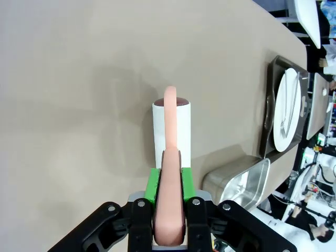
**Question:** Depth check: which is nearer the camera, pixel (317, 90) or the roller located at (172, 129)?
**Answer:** the roller located at (172, 129)

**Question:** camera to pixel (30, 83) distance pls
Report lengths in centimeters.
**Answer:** 15.5 cm

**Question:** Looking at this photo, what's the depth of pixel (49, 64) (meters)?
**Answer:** 0.163 m

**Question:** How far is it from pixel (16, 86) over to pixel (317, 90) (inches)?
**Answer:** 80.1 in

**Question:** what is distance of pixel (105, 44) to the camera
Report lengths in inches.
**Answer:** 7.6 in

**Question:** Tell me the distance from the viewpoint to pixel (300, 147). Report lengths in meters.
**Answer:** 1.490 m

